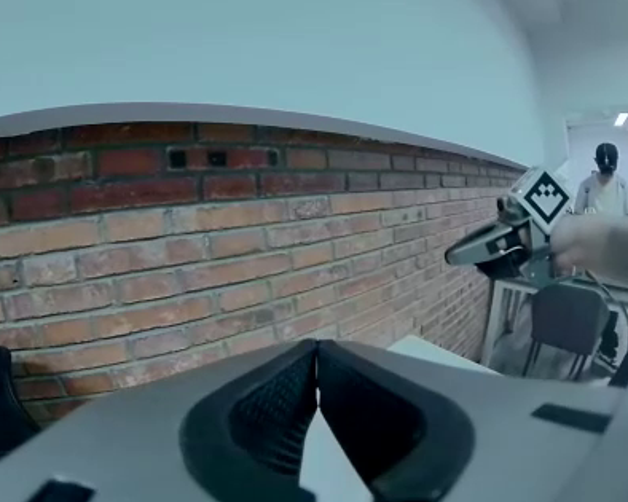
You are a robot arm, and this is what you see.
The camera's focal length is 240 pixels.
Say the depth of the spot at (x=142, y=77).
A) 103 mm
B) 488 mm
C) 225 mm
C) 225 mm
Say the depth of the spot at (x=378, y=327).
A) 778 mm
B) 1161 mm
A) 778 mm
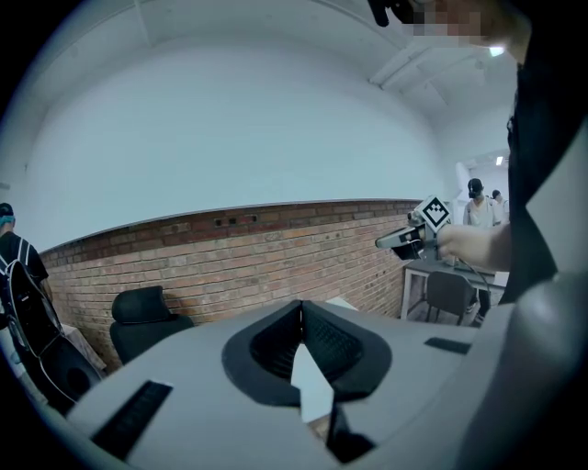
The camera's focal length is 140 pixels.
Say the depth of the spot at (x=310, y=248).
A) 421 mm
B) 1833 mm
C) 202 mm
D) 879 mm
D) 879 mm
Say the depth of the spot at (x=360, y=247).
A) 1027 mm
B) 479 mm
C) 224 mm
A) 1027 mm
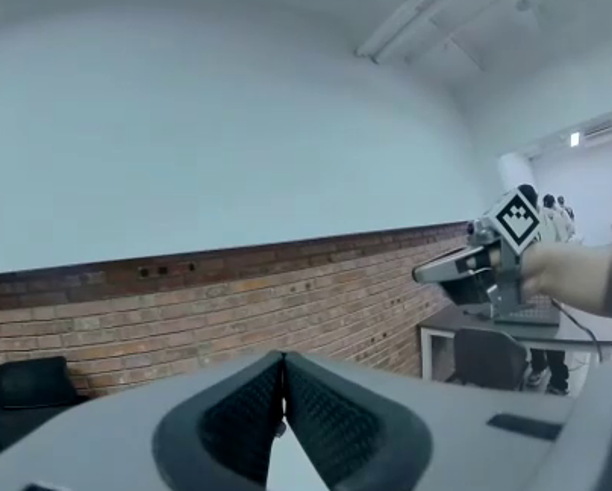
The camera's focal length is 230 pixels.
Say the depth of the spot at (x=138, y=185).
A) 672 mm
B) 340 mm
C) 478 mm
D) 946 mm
A) 672 mm
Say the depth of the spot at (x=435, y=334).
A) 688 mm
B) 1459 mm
B) 1459 mm
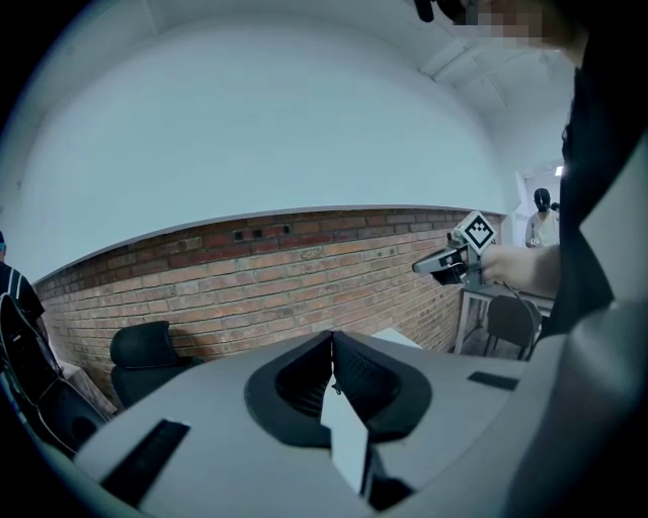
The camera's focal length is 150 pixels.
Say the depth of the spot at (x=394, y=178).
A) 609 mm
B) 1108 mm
A) 609 mm
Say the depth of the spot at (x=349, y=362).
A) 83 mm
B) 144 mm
A) 83 mm
